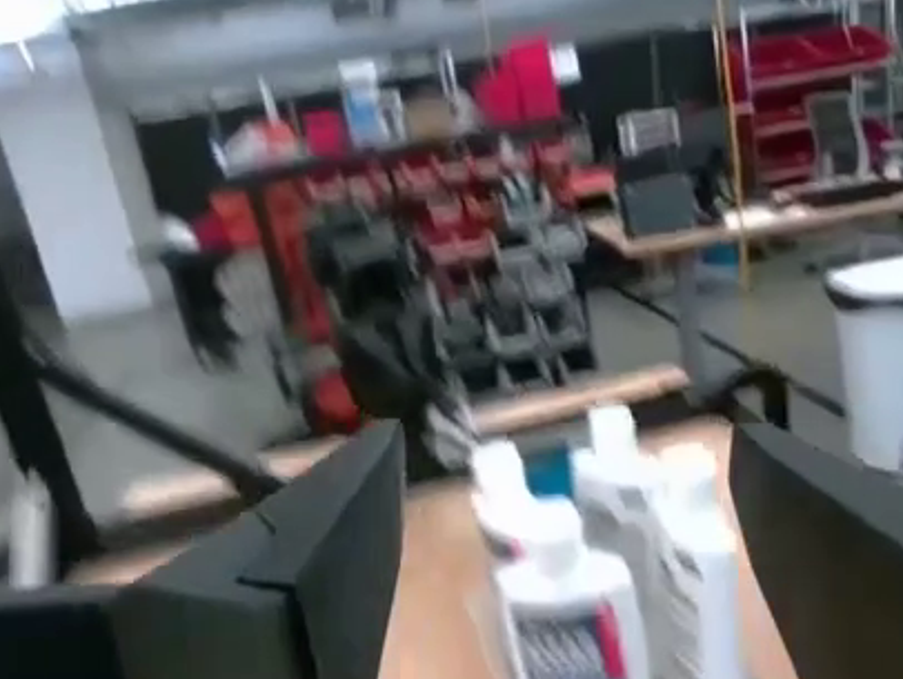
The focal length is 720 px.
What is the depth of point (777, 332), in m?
3.454
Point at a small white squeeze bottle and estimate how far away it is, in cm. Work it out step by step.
Location: (579, 660)
Endpoints: (505, 626), (637, 607)
Size in pixels = sqrt((637 - 505)^2 + (626 - 607)^2) = 133 px
Real size ≈ 6.4 cm
Depth = focal length * real size / size in pixels = 720 * 6.4 / 133 = 34.6 cm
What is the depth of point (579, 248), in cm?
241.7
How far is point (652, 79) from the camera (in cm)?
483.3
